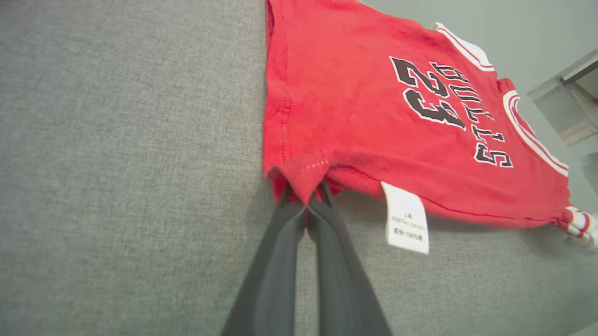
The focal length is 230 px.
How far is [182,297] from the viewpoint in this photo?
10.4cm

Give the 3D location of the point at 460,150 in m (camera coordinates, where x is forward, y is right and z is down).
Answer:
(0.217, 0.155, -0.013)

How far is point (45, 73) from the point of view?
112mm

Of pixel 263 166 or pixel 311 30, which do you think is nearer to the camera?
pixel 263 166

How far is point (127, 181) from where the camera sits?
0.359 ft

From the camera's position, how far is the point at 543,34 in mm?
698

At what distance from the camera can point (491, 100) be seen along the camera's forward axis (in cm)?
30.6

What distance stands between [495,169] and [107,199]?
1.032ft

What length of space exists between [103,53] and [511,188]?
35.4 centimetres

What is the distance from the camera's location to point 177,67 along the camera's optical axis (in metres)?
0.143

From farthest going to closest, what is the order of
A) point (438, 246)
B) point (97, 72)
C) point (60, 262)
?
1. point (438, 246)
2. point (97, 72)
3. point (60, 262)

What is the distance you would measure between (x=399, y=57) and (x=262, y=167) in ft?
0.690

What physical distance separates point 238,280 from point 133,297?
4.5 cm

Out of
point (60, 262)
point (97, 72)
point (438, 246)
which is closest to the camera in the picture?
point (60, 262)

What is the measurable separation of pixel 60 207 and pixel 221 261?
75 millimetres

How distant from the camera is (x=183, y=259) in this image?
10.8 centimetres

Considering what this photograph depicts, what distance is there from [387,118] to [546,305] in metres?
0.231

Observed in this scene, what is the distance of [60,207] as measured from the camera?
0.316ft

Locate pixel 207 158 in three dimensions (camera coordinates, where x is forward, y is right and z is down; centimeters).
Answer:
(12.8, -5.1, -0.3)

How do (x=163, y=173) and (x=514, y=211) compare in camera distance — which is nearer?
(x=163, y=173)

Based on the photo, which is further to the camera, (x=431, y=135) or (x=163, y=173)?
(x=431, y=135)

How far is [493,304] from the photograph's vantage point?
0.569ft

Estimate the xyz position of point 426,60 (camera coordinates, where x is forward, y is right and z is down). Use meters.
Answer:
(0.276, 0.156, -0.126)
